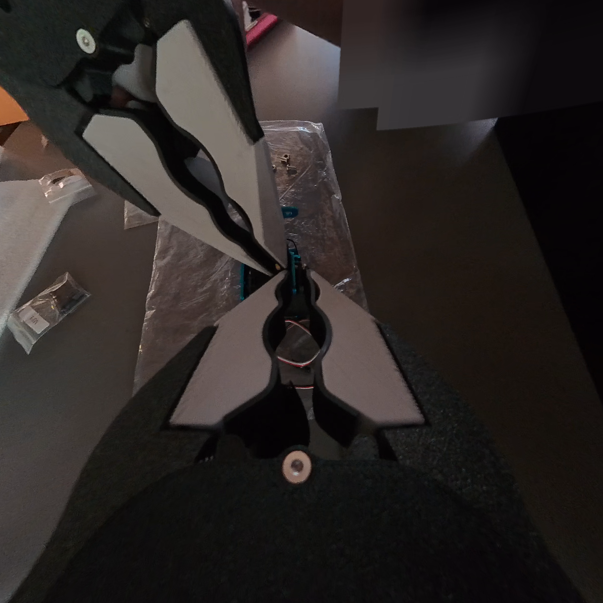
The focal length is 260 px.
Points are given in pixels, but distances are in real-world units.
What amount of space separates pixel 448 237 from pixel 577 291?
3.48 inches

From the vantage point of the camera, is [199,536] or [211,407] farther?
[211,407]

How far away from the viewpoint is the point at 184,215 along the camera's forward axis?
12.5cm

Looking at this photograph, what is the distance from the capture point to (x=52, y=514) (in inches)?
6.26

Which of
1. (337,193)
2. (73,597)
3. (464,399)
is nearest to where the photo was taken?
(73,597)

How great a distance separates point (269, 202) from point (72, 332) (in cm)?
20.2

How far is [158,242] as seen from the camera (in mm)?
238

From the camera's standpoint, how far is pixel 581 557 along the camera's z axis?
133mm

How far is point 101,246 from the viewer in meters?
0.24

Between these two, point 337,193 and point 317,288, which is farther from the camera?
point 337,193

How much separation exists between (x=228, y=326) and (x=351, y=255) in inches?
5.80

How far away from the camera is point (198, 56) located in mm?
90

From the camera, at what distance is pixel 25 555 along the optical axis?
0.498ft

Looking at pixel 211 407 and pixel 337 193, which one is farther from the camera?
pixel 337 193

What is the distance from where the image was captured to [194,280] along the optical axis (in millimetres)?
219

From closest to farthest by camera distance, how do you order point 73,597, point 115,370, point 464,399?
1. point 73,597
2. point 464,399
3. point 115,370

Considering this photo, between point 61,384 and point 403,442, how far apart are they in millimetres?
241

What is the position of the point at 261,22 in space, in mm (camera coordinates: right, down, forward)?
(-57, -395, 362)

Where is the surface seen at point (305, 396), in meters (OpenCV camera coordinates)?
(0.003, 0.063, 0.175)

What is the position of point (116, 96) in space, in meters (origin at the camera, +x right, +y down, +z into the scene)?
(-0.080, -0.089, 0.111)

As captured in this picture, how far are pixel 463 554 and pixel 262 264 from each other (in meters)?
0.13

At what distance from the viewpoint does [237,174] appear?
0.11 metres

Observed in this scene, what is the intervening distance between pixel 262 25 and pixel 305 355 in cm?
46.8
